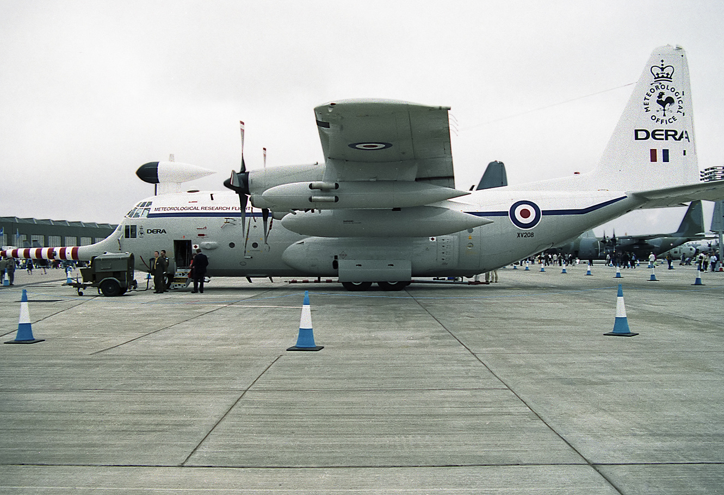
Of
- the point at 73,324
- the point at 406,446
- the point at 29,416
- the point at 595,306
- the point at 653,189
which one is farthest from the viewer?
the point at 653,189

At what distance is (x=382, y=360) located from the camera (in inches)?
279

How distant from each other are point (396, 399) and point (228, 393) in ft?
5.98

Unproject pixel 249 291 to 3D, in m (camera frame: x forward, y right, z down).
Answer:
(19.64, -4.25, 1.66)

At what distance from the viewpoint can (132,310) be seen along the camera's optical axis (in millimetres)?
13214

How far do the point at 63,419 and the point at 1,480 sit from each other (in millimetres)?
1311

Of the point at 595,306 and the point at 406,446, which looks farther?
the point at 595,306

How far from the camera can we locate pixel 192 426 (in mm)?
4561

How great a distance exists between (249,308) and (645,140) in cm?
1487

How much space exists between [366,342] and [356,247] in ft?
29.4

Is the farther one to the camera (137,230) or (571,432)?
(137,230)

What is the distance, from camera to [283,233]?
1868 cm

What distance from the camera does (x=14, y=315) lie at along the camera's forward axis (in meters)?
12.4

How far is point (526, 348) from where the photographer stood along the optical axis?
7.78 metres

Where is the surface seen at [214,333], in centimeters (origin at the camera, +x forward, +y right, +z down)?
(955, -272, 158)

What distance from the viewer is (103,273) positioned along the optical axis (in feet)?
58.1

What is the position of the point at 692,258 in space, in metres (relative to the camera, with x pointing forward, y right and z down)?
(61.70, 40.72, 1.31)

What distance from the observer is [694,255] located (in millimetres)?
61439

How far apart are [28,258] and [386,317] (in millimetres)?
17700

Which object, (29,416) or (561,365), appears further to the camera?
(561,365)

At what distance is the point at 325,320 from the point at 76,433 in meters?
6.84

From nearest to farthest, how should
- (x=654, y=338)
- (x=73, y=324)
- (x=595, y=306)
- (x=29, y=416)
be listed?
1. (x=29, y=416)
2. (x=654, y=338)
3. (x=73, y=324)
4. (x=595, y=306)

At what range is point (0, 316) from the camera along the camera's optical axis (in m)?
12.2
